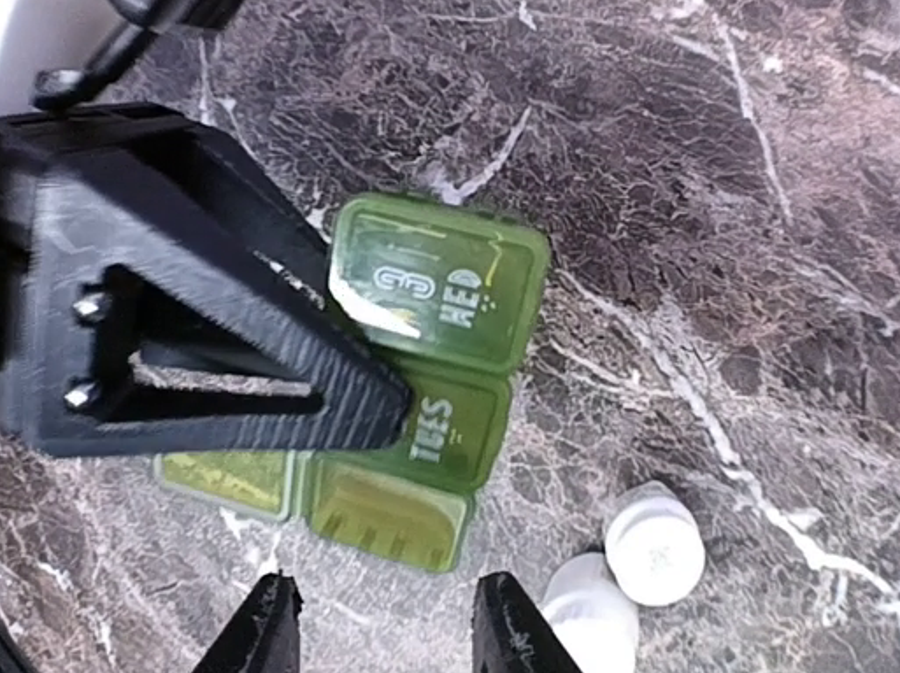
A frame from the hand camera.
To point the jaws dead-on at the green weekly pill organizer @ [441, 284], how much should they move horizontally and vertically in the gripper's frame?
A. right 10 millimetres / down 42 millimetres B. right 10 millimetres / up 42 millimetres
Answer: B
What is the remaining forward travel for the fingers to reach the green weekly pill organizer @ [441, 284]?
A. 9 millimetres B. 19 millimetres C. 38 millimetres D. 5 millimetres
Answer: C
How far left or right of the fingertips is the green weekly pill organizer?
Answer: Right 10 millimetres.
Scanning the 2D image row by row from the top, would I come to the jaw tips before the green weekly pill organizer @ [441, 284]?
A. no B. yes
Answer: A
